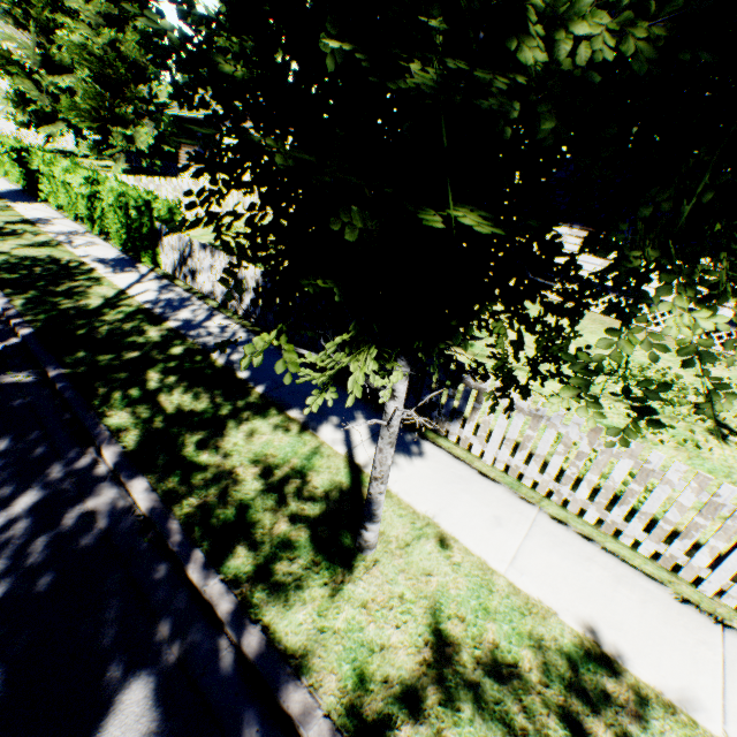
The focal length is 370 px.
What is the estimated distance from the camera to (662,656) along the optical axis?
3.21m

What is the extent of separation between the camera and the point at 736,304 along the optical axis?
4.80 feet

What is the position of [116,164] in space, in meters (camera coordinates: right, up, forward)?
(-18.15, 14.74, 26.58)

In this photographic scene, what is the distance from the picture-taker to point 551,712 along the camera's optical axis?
276cm

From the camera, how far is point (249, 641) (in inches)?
113

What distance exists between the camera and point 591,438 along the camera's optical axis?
415cm

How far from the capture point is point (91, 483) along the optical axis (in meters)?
4.06

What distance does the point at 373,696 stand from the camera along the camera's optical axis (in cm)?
269

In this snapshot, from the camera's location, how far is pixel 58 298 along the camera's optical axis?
7.64 m

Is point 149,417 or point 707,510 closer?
point 707,510

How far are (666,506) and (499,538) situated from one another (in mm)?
2756

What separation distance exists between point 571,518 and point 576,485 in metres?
0.81

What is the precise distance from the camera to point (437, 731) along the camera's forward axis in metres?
2.57

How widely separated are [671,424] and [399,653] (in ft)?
22.4

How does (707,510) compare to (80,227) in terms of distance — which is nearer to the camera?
(707,510)

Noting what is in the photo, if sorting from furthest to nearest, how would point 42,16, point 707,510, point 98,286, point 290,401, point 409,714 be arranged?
point 42,16 > point 98,286 > point 290,401 > point 707,510 > point 409,714

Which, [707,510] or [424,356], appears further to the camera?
[707,510]

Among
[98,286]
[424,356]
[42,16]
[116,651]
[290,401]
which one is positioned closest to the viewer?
[424,356]

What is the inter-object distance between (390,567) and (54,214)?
17452mm

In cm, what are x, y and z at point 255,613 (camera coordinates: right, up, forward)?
(-94, -203, 306)

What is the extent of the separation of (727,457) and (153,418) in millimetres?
9018

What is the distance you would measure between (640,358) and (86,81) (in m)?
37.1

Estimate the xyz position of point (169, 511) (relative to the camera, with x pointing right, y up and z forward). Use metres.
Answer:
(-2.02, -1.46, 3.76)
